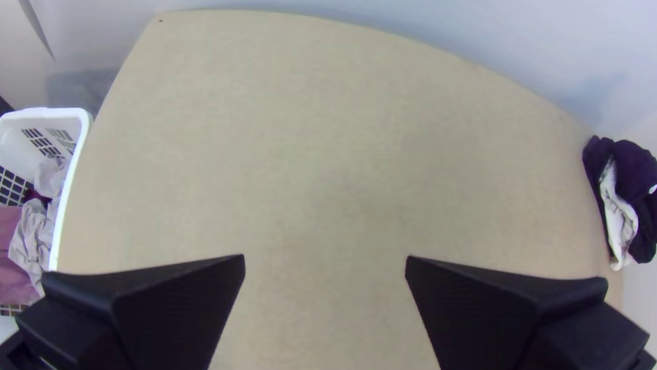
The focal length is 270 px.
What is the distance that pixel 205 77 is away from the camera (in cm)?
32.4

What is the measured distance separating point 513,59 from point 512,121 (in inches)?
6.80

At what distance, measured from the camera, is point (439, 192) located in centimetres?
32.9

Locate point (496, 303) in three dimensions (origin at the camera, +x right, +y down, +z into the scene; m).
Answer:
(0.042, 0.029, 0.053)

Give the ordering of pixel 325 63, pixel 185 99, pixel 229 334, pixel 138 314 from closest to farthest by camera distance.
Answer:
pixel 138 314 → pixel 229 334 → pixel 185 99 → pixel 325 63

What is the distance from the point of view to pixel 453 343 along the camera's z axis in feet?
0.23

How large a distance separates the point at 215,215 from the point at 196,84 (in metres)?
0.18

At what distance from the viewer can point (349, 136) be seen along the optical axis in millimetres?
330

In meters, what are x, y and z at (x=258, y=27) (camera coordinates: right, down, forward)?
(-0.110, -0.251, 0.369)

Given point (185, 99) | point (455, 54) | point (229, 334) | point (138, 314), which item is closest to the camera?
point (138, 314)

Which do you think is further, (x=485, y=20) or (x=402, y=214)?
(x=485, y=20)

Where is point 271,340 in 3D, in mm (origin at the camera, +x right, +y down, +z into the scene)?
(-57, 157, 240)

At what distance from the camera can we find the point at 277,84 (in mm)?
338

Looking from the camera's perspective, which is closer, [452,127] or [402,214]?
[402,214]

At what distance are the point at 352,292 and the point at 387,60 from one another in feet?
1.11

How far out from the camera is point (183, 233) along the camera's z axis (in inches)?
10.18

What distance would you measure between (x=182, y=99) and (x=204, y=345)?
327mm

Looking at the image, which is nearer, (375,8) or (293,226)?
(293,226)

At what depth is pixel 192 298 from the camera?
0.217 ft

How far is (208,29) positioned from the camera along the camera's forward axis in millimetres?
354

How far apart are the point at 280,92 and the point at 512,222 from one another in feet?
1.25

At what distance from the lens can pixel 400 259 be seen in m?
0.29

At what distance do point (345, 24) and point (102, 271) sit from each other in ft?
1.66
